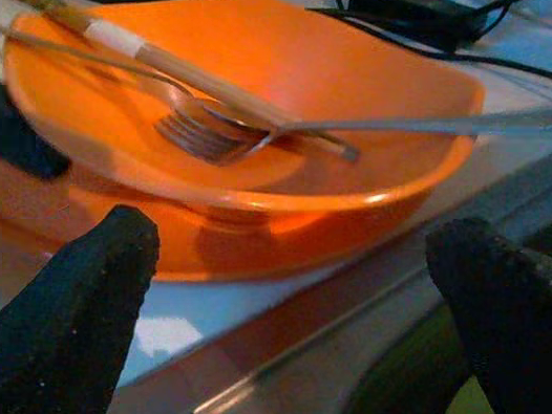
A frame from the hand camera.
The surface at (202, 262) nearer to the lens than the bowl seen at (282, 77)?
yes

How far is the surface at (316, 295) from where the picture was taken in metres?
0.168

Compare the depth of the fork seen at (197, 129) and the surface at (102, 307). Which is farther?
fork seen at (197, 129)

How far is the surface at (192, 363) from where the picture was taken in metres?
0.143

